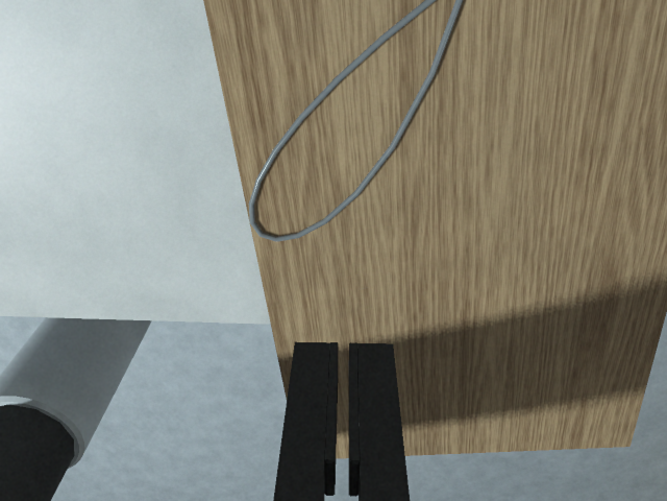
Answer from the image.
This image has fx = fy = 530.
Comparing how far pixel (431, 464) and pixel (190, 140) are from the camera, the nearer is pixel (190, 140).
As for pixel (165, 493) and pixel (253, 268), the farther away is pixel (165, 493).
As for pixel (183, 486) and pixel (519, 407), the farther away is pixel (183, 486).
The picture puts pixel (636, 256) at a depth of 34.0 centimetres.
The vector from pixel (253, 268) to pixel (165, 493) has a length of 188.7 centimetres.
Taking depth into account, pixel (636, 256) and pixel (183, 486) are 192.9 centimetres apart.
